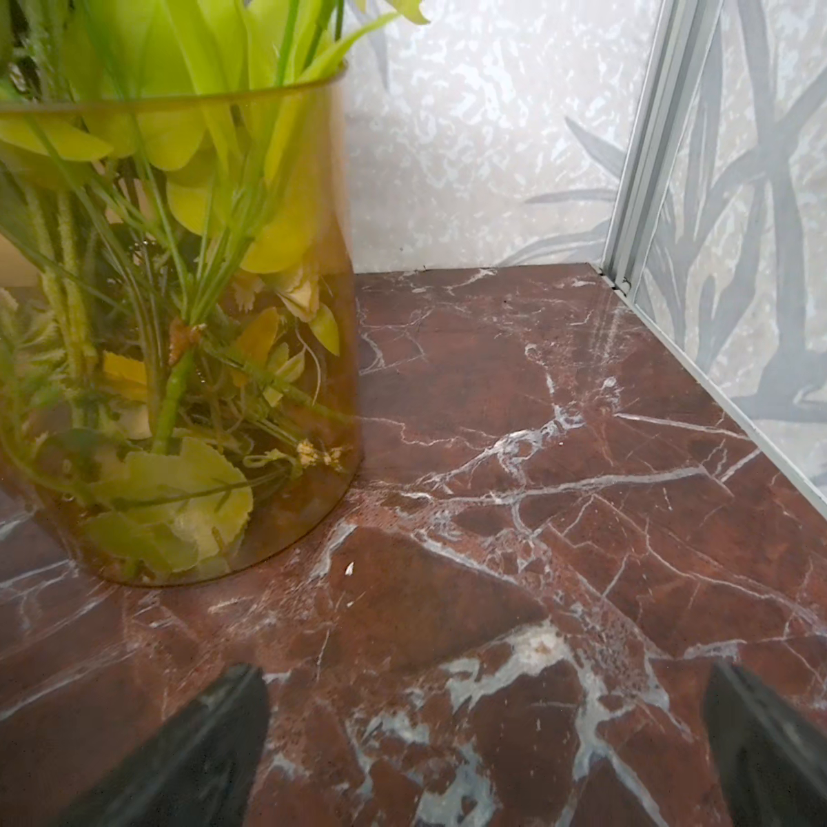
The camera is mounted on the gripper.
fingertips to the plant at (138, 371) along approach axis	6.6 centimetres
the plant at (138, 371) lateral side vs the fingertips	left
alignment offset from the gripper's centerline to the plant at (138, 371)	10.4 centimetres to the left, 3.7 centimetres up
